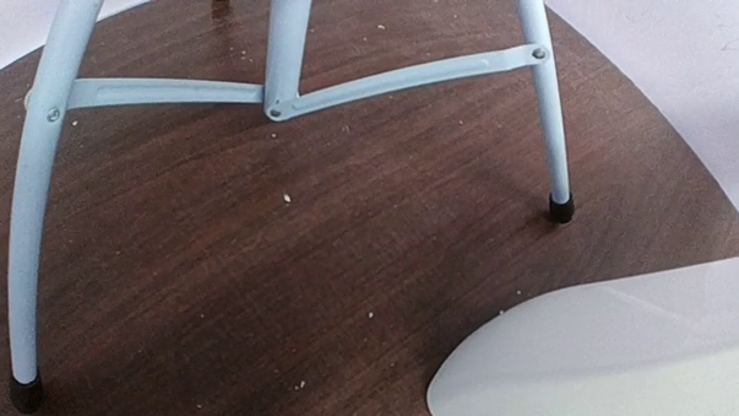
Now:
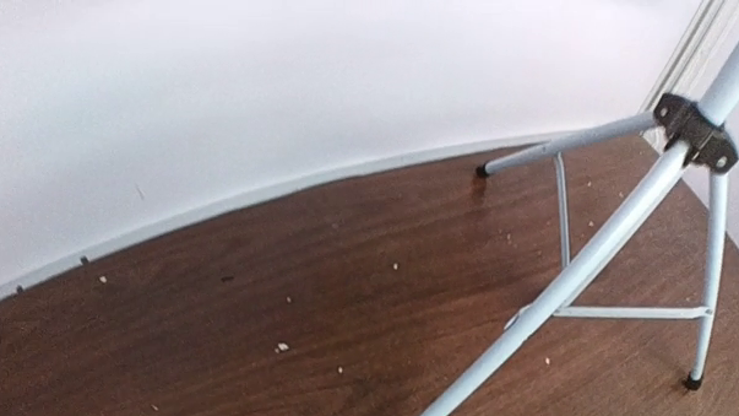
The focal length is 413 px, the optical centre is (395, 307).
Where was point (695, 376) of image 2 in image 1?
[560, 196]
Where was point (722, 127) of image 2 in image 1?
out of view
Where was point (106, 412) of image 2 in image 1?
out of view
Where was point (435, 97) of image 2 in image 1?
out of view
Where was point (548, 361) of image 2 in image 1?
[288, 198]
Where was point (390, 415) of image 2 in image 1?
[43, 324]
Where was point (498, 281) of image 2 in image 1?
[214, 106]
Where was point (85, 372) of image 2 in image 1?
out of view
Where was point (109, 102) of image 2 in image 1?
out of view
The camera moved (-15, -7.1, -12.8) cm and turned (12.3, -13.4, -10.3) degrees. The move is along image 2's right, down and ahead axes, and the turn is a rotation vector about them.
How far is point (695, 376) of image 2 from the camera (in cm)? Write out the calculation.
Match in image 1: (560, 196)
Lens distortion: too large to triangulate
Estimated depth ≈ 37.2 cm
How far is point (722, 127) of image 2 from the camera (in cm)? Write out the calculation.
Match in image 1: out of view, so can't triangulate
Estimated depth ≈ 17.6 cm
